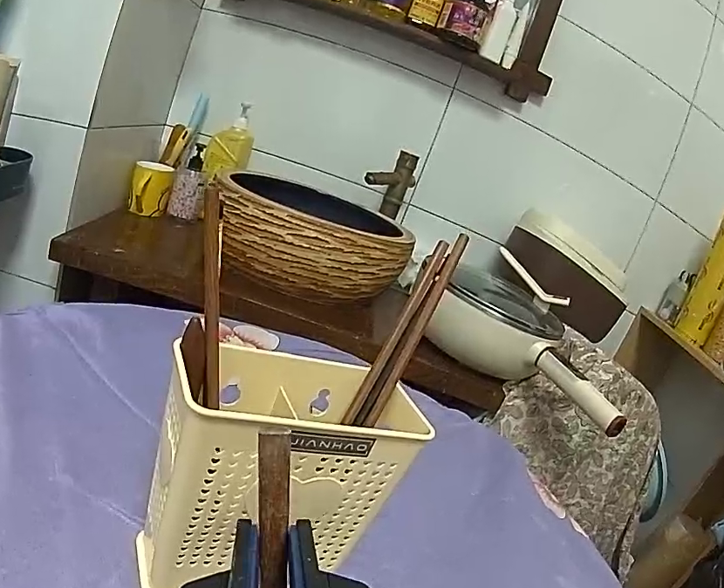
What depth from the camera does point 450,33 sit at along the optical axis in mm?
1029

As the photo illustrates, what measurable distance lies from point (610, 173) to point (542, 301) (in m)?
0.554

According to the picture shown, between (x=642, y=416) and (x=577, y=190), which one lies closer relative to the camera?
(x=642, y=416)

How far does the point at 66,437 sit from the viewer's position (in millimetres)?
371

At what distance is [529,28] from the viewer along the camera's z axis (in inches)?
43.30

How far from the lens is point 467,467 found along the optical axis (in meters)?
0.575

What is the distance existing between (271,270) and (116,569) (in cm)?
61.4

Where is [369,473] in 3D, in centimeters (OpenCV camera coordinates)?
(0.6, 9.9, 28.7)

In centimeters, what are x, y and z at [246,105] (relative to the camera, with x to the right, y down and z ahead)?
(-23.6, -42.0, 111.5)

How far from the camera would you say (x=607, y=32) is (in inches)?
44.52

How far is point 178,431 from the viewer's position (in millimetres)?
245

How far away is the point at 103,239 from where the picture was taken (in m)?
0.837

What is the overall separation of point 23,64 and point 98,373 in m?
0.641

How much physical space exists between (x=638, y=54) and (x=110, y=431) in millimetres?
1404

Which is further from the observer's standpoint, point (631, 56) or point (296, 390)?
point (631, 56)

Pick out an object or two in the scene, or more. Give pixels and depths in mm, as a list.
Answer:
- pan (498, 331): 836 mm
- cream perforated utensil holder (208, 474): 245 mm
- woven basin (315, 244): 827 mm

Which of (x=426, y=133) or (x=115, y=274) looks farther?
(x=426, y=133)

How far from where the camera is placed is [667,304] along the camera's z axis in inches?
51.31
